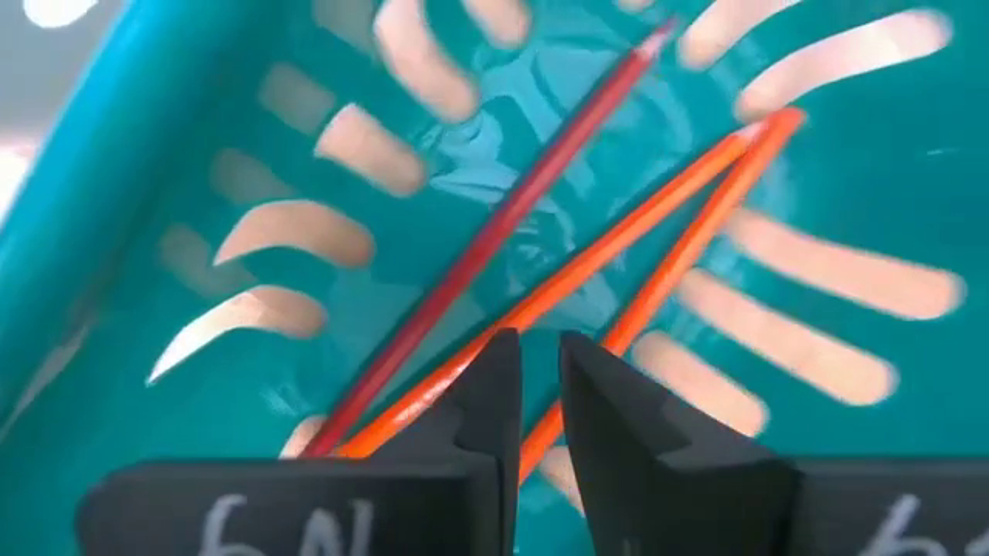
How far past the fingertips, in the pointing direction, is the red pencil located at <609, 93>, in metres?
0.042m

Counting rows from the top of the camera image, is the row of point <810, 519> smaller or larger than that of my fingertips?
larger

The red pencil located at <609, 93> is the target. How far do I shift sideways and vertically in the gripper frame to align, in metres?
right by 0.020m; up by 0.055m

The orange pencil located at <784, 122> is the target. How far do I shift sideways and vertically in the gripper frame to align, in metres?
right by 0.069m; up by 0.047m

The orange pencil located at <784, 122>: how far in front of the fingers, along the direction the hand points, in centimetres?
4.5cm

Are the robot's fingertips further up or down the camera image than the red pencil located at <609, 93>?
down

